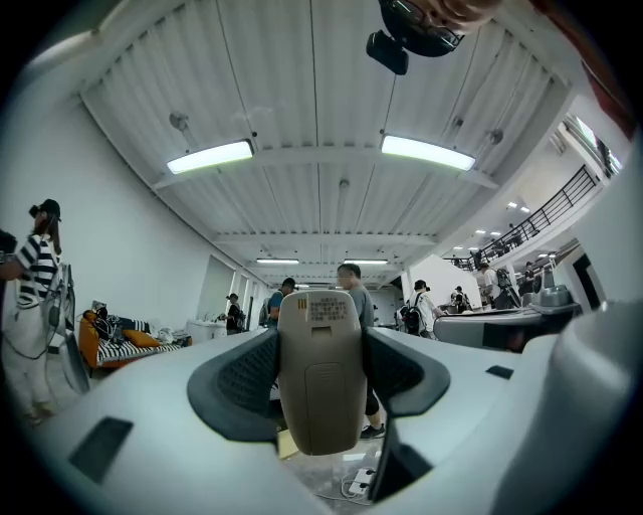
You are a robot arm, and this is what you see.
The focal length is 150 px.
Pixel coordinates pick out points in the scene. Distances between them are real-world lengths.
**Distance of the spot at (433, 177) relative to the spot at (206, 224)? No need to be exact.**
4.9 m

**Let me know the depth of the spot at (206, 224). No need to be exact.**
3.3 m

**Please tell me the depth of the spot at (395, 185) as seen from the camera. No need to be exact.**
2.3 m

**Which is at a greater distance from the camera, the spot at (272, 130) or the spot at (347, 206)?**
the spot at (347, 206)

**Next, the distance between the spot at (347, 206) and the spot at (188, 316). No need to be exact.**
4.5 m

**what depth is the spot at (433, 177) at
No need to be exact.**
2.0 m

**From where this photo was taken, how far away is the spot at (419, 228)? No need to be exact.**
3.4 m

